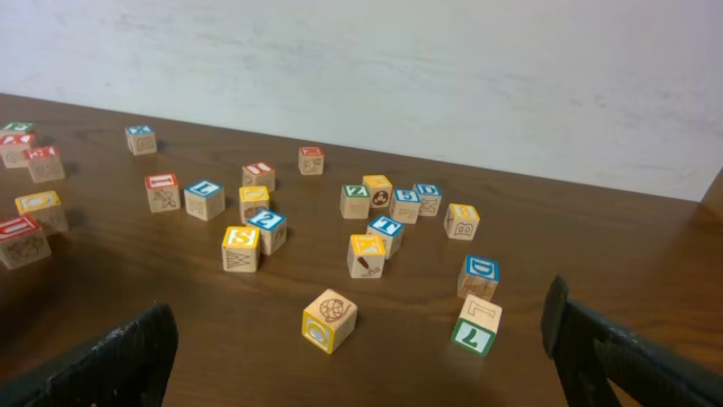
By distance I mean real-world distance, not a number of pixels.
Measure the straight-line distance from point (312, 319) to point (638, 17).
23.1in
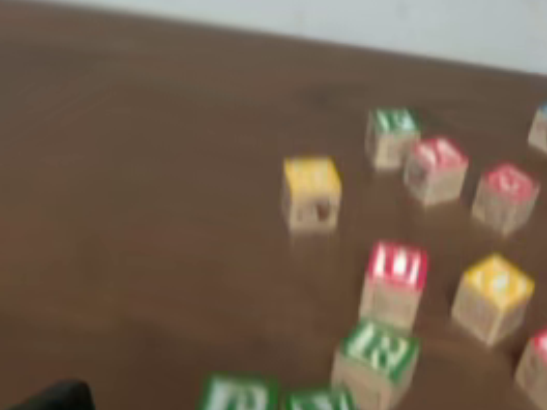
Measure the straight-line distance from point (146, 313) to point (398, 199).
7.0in
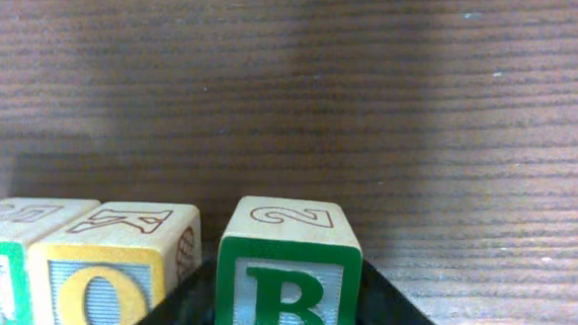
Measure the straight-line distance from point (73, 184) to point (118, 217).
1.0in
